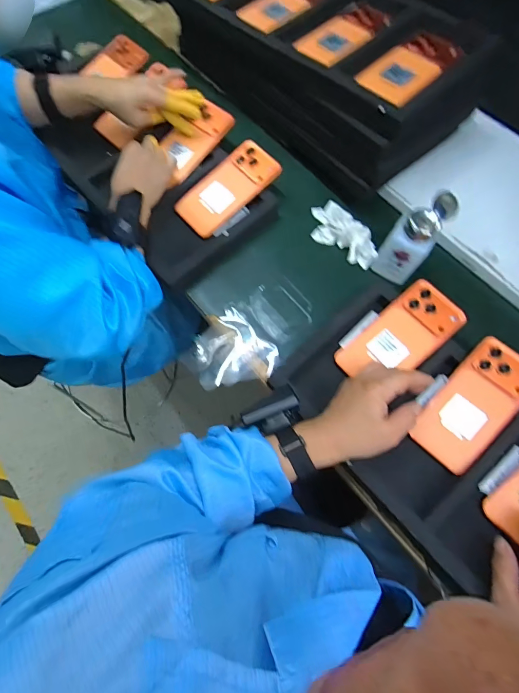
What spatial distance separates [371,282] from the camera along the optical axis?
21.55 inches

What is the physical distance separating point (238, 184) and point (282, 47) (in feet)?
0.614

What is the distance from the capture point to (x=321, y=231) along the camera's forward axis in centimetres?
58.1

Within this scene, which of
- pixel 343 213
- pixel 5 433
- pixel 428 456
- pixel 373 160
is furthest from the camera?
pixel 5 433

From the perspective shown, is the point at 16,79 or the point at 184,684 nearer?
the point at 184,684

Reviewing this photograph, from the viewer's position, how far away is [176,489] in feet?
1.126

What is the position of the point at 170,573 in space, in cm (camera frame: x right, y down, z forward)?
(-5.7, 14.3, 22.0)

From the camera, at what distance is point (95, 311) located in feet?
1.172

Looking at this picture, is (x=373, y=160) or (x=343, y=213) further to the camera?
(x=343, y=213)

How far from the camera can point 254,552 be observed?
11.13 inches

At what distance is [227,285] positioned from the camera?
0.543 metres

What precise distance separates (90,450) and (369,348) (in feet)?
3.229

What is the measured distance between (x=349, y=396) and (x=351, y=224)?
0.310m

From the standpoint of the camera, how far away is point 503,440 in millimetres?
477

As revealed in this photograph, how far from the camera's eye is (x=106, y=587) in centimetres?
19.1

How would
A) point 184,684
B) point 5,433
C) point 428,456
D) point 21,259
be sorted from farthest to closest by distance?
point 5,433
point 428,456
point 21,259
point 184,684

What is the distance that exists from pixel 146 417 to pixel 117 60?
3.098 feet

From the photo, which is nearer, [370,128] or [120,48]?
[370,128]

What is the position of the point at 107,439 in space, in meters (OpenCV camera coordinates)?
(-0.504, 0.307, 1.127)

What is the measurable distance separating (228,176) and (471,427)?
1.602 feet

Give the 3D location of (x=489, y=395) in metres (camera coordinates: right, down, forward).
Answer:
(0.280, 0.060, 0.476)

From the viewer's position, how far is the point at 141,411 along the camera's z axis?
1173mm

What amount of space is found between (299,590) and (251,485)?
13.1cm
